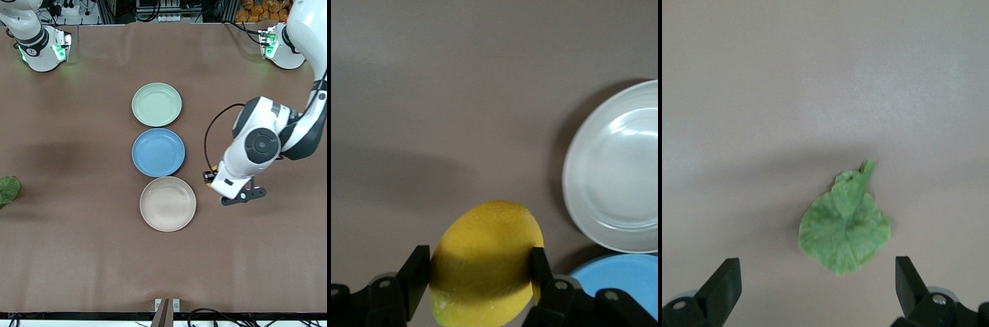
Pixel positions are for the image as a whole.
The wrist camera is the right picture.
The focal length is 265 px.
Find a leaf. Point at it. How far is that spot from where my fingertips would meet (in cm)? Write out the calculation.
Where the fingertips would meet: pixel (818, 260), depth ≈ 16.4 cm
Leaf: pixel (845, 229), depth ≈ 33.9 cm
Ahead = object depth - fingertip depth = 33.9 - 16.4 = 17.5 cm
Right of the fingertips ≈ 2.3 cm
Down from the fingertips ≈ 2.3 cm
Straight-line distance = sqrt(ahead^2 + right^2 + down^2) = sqrt(17.5^2 + 2.3^2 + 2.3^2) = 17.8 cm
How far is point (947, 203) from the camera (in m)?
0.33
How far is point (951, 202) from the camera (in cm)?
33.0
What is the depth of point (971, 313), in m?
0.10
